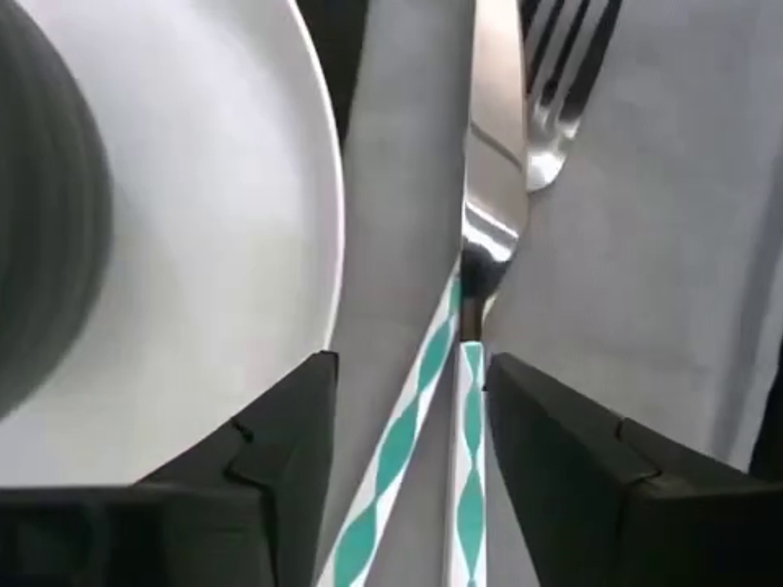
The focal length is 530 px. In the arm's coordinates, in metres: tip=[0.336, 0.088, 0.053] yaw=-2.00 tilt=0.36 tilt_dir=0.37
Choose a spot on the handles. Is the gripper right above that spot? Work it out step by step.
Handles: pixel (428, 392)
Spot straight below the gripper: (451, 336)
Offset right in the image ≈ -0.006 m
Offset up in the image ≈ -0.017 m
Image right, in the arm's axes = (cos(yaw), sin(yaw)) = (cos(-2.00), sin(-2.00)) = (-0.416, -0.909)
Image up, in the arm's axes = (-sin(yaw), cos(yaw)) = (0.909, -0.416)
Move = offset right · image right + offset up · image up = -0.006 · (-0.416, -0.909) + (-0.017) · (0.909, -0.416) = (-0.013, 0.013) m
Target = tip + move = (0.336, 0.088) + (-0.013, 0.013) = (0.323, 0.101) m
Distance to move = √((-0.013)² + 0.013²) = 0.018 m
Lined up (within 0.02 m)? 0.018 < 0.02, so yes
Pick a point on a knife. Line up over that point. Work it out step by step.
Knife: pixel (493, 98)
Spot straight below the gripper: (451, 336)
Offset right in the image ≈ 0.010 m
Offset up in the image ≈ 0.067 m
Image right, in the arm's axes = (cos(yaw), sin(yaw)) = (cos(-2.00), sin(-2.00)) = (-0.416, -0.909)
Image up, in the arm's axes = (-sin(yaw), cos(yaw)) = (0.909, -0.416)
Move = offset right · image right + offset up · image up = 0.010 · (-0.416, -0.909) + 0.067 · (0.909, -0.416) = (0.057, -0.037) m
Target = tip + move = (0.336, 0.088) + (0.057, -0.037) = (0.393, 0.051) m
Distance to move = √(0.057² + (-0.037)²) = 0.068 m
Lined up already (within 0.02 m)? 0.068 ≥ 0.02, so no
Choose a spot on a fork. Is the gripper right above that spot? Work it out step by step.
Fork: pixel (565, 66)
Spot straight below the gripper: (451, 336)
Offset right in the image ≈ 0.029 m
Offset up in the image ≈ 0.075 m
Image right, in the arm's axes = (cos(yaw), sin(yaw)) = (cos(-2.00), sin(-2.00)) = (-0.416, -0.909)
Image up, in the arm's axes = (-sin(yaw), cos(yaw)) = (0.909, -0.416)
Move = offset right · image right + offset up · image up = 0.029 · (-0.416, -0.909) + 0.075 · (0.909, -0.416) = (0.056, -0.058) m
Target = tip + move = (0.336, 0.088) + (0.056, -0.058) = (0.392, 0.030) m
Distance to move = √(0.056² + (-0.058)²) = 0.081 m
Lined up (within 0.02 m)? 0.081 ≥ 0.02, so no
